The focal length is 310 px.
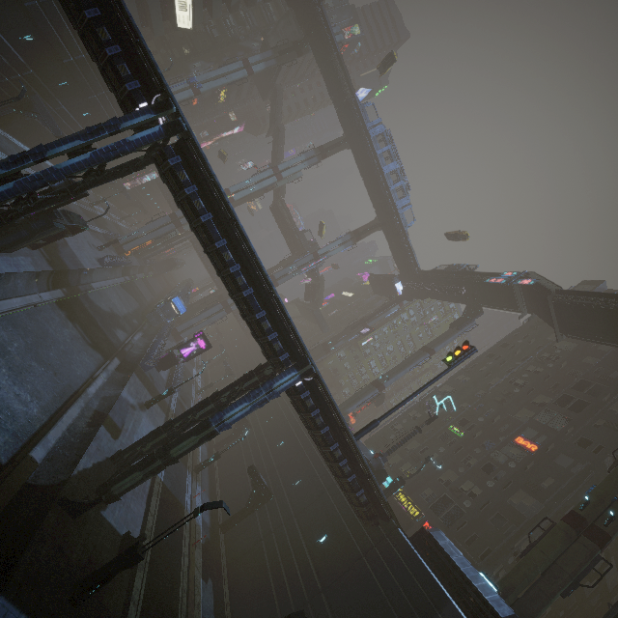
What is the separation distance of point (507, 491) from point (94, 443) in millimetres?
34723

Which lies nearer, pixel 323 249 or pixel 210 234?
pixel 210 234

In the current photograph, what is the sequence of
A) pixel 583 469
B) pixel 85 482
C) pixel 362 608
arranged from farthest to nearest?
pixel 583 469, pixel 362 608, pixel 85 482

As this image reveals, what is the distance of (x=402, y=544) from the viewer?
19094 mm

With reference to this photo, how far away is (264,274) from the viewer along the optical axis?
16125 millimetres

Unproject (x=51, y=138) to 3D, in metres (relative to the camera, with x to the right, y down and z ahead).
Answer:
(-28.55, -18.91, 34.28)

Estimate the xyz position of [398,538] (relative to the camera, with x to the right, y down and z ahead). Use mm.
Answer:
(5637, 14473, 19500)

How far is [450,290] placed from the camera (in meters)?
48.5

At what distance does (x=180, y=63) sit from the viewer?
5478 cm

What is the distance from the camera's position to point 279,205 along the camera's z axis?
6425 centimetres

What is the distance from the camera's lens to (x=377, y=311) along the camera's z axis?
6106cm

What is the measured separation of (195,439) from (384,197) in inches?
1893

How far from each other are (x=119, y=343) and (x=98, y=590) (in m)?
23.7

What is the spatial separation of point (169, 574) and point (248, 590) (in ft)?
24.6

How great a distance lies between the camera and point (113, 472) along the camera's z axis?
16.8m

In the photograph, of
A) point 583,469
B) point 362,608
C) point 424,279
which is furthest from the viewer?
point 424,279

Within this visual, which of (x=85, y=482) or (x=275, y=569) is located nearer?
(x=85, y=482)

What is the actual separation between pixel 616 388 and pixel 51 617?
47.3 metres

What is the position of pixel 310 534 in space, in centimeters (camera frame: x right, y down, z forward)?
(11, 1649, 2259)

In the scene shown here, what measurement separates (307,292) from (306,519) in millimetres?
50622

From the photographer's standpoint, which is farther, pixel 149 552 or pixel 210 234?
pixel 149 552

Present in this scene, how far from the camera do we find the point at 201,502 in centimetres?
2523

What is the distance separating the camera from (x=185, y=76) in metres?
56.3
